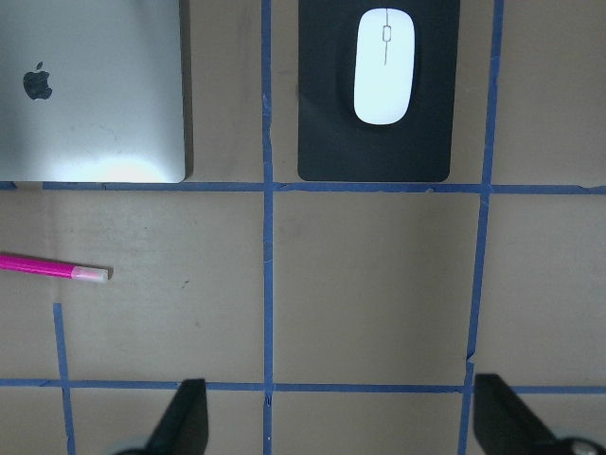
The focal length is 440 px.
> Taking depth into account, what's the distance between the surface at (284, 118) and the mouse at (384, 66) in inches?
Approximately 4.5 inches.
> Measure how far the surface at (409, 270) and the surface at (204, 108) are from each other. (Unit: inches)
approx 11.4 inches
> What's the camera's distance to the mouse at (384, 66) in inches?
It's about 17.4 inches away.
> Say whether the surface at (37, 62) is located less than 8 inches from the camera that shot this.
no
> If you measured straight from the surface at (37, 62) to the surface at (95, 102) with a ruler, what would you get in inches?
Best guess: 2.8 inches.
> What's the camera depth reading for the surface at (441, 253) in inches?
19.6 inches or so.
